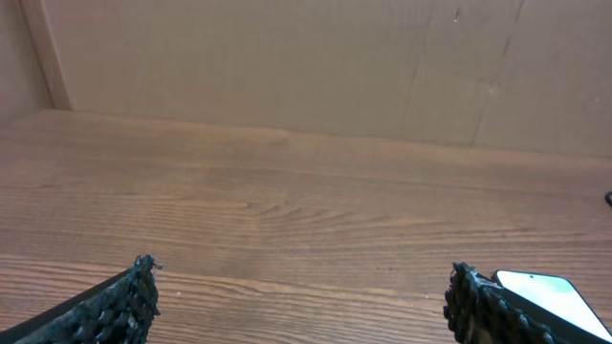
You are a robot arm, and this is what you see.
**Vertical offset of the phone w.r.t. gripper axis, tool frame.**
166 millimeters down

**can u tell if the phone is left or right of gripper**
Right

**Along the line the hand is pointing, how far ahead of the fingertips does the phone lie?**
About 151 millimeters

